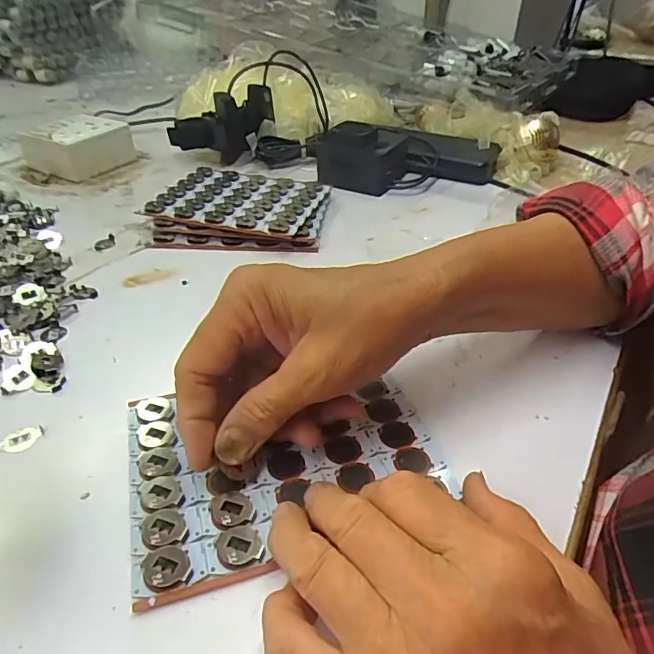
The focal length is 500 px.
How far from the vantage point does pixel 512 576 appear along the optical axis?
0.144m

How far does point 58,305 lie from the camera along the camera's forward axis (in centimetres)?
35.8

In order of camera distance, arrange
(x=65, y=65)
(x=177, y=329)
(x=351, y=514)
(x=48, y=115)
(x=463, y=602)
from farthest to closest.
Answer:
(x=65, y=65) > (x=48, y=115) > (x=177, y=329) > (x=351, y=514) > (x=463, y=602)

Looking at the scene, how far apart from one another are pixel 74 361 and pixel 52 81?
2.444 ft

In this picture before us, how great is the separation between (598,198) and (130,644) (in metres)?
0.314

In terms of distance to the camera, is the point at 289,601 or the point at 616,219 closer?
the point at 289,601

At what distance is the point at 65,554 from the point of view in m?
0.216

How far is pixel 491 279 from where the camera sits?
0.250 m

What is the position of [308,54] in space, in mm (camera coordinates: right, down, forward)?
(-24, -345, 636)

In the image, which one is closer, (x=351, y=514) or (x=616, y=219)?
(x=351, y=514)

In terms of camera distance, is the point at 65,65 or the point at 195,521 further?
the point at 65,65

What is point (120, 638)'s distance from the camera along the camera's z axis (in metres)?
0.190

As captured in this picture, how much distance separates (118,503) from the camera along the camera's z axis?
234 millimetres

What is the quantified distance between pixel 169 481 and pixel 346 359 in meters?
0.104

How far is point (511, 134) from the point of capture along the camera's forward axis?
544 mm

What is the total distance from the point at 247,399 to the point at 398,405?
3.72 inches

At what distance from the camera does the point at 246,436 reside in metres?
0.231

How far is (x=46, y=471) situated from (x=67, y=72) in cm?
85.9

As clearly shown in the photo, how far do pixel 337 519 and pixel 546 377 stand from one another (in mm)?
183

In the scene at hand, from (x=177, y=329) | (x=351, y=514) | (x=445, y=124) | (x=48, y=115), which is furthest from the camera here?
(x=48, y=115)

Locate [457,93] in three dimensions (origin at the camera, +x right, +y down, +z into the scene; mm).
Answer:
(149, -267, 573)

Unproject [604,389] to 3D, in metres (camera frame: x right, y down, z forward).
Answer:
(0.164, 0.037, 0.296)

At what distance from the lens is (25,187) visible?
0.523 m
